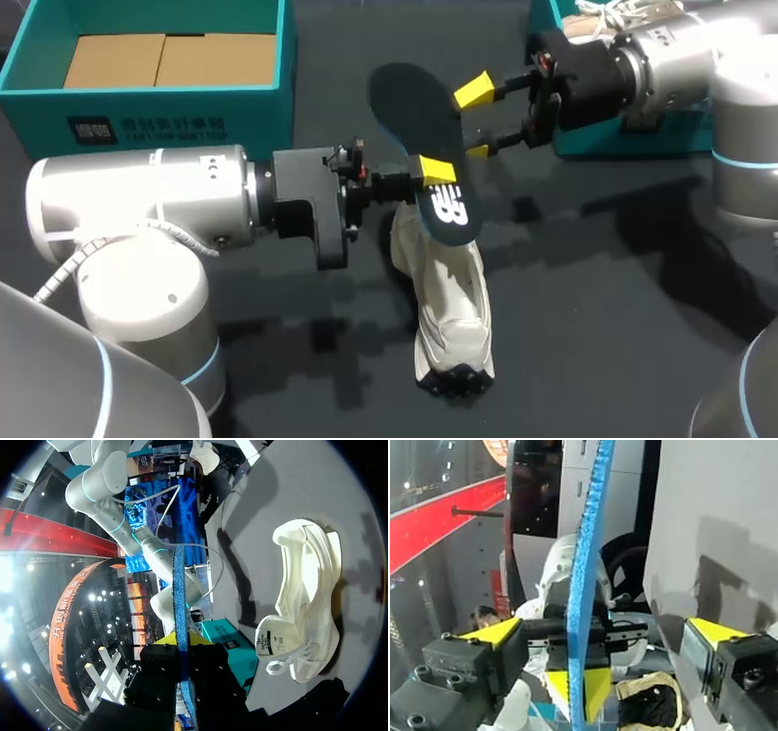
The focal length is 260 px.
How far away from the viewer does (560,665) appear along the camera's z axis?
20.6 centimetres

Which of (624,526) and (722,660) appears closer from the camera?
(722,660)

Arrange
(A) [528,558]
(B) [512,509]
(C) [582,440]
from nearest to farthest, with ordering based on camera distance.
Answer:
(C) [582,440] < (B) [512,509] < (A) [528,558]

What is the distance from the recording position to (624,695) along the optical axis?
210.5 centimetres

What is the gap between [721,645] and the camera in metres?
0.080

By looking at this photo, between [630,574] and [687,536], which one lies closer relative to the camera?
[687,536]

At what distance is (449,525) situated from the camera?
190.93 inches

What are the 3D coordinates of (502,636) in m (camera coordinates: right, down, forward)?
(-0.031, 0.021, 0.096)

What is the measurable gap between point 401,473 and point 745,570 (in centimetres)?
552.9

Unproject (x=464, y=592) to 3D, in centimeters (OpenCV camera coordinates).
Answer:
(-273.0, 27.7, 555.8)

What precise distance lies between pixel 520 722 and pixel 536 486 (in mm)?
2408

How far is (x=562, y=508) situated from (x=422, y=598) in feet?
14.472

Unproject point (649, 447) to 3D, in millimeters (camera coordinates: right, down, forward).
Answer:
(655, -1358, 2281)

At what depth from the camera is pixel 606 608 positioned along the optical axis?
0.875 ft

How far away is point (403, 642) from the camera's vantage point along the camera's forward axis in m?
4.626

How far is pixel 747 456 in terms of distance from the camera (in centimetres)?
31.6

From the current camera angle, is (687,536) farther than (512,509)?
No

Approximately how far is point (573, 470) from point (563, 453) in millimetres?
191

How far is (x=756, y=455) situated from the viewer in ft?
0.958

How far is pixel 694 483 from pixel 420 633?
6193 mm

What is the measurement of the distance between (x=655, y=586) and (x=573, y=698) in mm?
781

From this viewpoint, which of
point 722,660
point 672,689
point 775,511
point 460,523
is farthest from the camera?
point 460,523

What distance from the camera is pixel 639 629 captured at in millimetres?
252
